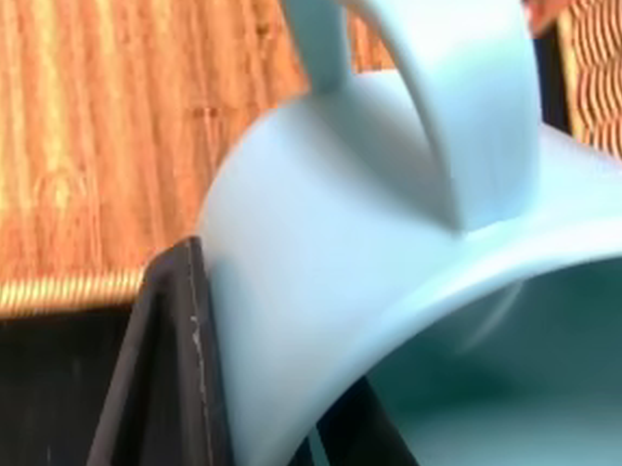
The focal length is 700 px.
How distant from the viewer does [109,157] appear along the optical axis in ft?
1.059

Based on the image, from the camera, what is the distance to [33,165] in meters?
0.308

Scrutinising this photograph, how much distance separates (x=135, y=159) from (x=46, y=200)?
0.047 meters

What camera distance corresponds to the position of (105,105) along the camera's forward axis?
0.326m

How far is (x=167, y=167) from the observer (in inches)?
13.13

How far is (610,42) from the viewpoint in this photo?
0.399 m

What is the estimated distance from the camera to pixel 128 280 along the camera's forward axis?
257mm

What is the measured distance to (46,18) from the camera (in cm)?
32.3

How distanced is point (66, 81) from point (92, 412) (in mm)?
156

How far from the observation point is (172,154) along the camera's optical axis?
336mm

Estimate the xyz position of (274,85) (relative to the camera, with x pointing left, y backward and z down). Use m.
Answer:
(0.020, -0.363, -0.074)

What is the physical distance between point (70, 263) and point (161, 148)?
71mm

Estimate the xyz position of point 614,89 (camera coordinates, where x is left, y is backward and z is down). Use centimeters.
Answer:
(-14.9, -40.0, -7.1)

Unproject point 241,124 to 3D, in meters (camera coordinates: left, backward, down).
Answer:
(0.035, -0.352, -0.053)

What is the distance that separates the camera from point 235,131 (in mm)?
350

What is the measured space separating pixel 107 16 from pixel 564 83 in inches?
9.80
